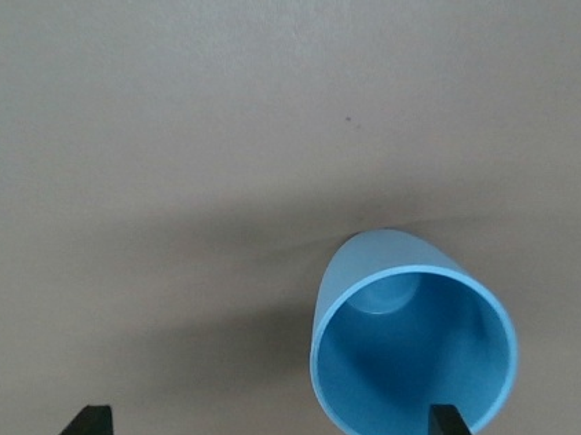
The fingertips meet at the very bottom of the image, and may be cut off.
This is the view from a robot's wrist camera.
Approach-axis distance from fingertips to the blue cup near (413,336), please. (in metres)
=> 0.115 m.
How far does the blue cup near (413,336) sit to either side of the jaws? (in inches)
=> Right by 2.6 in.
